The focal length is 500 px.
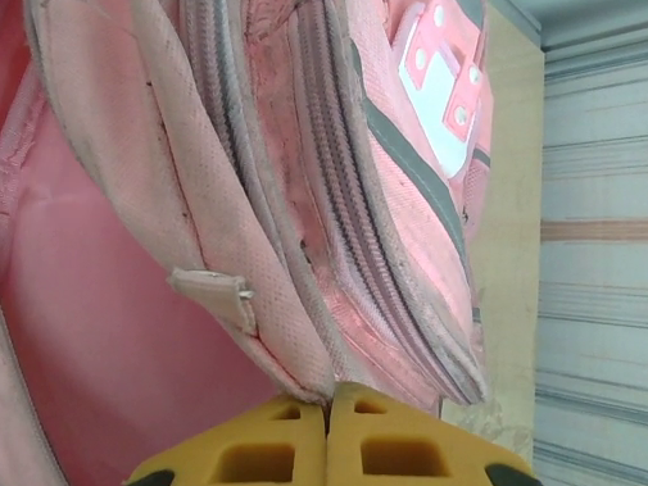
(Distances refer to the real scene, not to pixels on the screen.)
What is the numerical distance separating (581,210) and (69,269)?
66.4 centimetres

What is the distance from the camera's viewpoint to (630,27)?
638 millimetres

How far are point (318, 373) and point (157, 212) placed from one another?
0.129ft

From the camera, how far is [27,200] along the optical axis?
6.39 inches

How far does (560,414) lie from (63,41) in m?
0.734

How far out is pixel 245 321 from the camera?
0.081 metres

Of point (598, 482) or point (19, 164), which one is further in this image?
point (598, 482)

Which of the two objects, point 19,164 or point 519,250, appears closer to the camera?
point 19,164

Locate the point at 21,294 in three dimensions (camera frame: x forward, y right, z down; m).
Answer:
(0.161, -0.098, 0.017)

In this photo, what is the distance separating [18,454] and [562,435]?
26.98 inches

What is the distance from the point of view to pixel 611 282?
63.9 cm

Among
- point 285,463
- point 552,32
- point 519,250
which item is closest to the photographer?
point 285,463

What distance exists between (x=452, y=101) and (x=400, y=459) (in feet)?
0.936

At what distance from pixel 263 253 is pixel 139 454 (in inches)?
5.04

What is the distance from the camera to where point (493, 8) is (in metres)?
0.541

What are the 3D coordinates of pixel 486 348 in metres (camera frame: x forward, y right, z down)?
(0.533, 0.172, 0.111)

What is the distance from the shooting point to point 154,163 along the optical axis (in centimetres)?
8.8

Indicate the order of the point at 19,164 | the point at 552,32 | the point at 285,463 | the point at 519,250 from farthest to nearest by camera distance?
the point at 552,32 > the point at 519,250 > the point at 19,164 > the point at 285,463

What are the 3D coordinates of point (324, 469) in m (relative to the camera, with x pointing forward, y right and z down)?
(0.064, 0.000, 0.029)

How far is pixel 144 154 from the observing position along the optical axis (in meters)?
0.089

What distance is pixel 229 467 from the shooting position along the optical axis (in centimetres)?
7.2

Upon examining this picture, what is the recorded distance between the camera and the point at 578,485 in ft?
2.133
